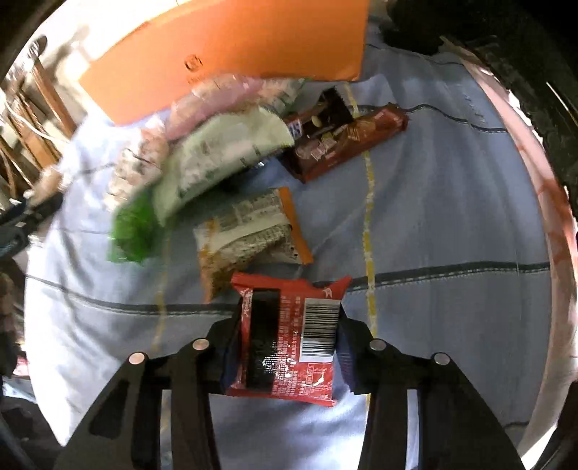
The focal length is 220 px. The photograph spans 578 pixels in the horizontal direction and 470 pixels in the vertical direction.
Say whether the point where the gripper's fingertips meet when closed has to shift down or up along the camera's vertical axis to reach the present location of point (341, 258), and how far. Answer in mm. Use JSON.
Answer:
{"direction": "up", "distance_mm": 28}

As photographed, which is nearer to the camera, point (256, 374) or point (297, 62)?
point (256, 374)

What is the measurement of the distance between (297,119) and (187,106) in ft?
0.292

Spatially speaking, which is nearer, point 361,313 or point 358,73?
point 361,313

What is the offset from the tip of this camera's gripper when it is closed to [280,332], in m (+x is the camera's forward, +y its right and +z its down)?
(-0.039, -0.005, 0.000)

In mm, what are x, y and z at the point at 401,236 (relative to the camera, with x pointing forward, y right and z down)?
(138, 75, -7)

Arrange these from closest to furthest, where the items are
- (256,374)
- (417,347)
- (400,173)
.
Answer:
(256,374), (417,347), (400,173)

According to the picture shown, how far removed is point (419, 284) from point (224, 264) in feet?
0.420

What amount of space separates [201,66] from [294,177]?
0.517ft

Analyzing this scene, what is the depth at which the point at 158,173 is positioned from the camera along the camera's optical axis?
13.4cm

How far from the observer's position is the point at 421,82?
18.0cm

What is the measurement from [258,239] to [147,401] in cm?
10.9

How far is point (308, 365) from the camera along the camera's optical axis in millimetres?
89

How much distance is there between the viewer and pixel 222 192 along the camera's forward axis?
0.163 metres

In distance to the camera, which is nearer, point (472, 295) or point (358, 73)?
point (472, 295)

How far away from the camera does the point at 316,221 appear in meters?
0.151

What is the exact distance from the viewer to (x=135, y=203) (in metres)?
0.139

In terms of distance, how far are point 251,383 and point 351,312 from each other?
0.243 ft

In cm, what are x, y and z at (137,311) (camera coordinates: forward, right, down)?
(14.8, -12.8, 5.4)

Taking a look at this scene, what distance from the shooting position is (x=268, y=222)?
14.1 centimetres

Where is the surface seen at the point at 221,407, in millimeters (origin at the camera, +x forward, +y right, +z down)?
(121, -49, 114)

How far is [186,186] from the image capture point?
124 mm

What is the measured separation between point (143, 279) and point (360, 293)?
0.552 ft

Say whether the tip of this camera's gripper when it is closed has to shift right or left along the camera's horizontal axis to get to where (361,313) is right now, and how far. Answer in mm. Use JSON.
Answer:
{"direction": "right", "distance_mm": 42}

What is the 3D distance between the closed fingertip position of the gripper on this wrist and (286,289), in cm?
3.7

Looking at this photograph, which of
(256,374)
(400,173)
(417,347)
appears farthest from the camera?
(400,173)

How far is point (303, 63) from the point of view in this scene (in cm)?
16.4
